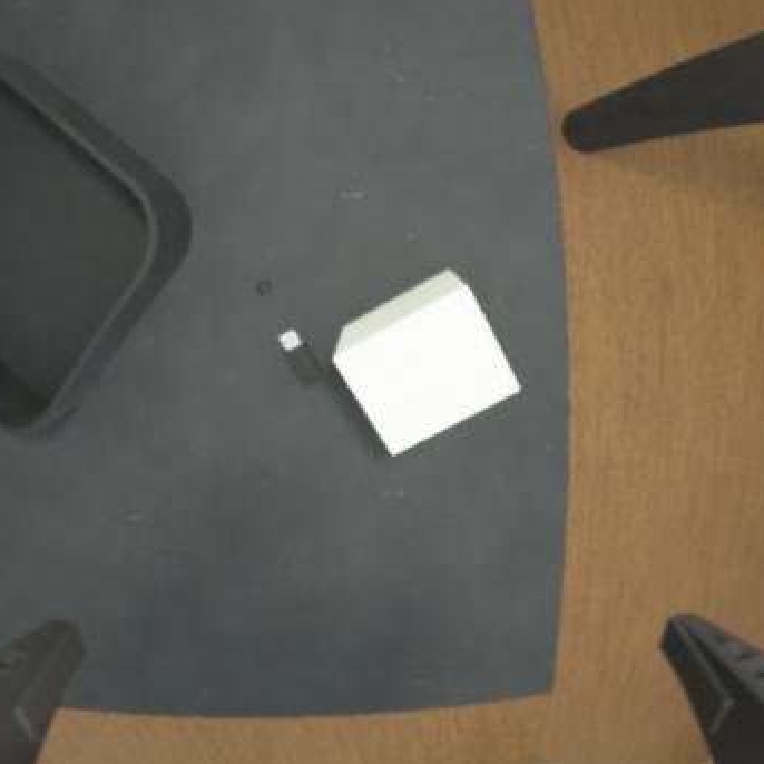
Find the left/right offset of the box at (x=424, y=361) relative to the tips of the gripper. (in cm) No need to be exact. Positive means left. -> -3
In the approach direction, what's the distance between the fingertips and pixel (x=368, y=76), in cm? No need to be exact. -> 34
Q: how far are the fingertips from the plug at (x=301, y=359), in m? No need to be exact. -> 0.35
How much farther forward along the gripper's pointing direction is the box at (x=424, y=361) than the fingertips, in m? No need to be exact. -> 0.26
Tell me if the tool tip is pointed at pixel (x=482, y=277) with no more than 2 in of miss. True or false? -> false
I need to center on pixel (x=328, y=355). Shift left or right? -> left
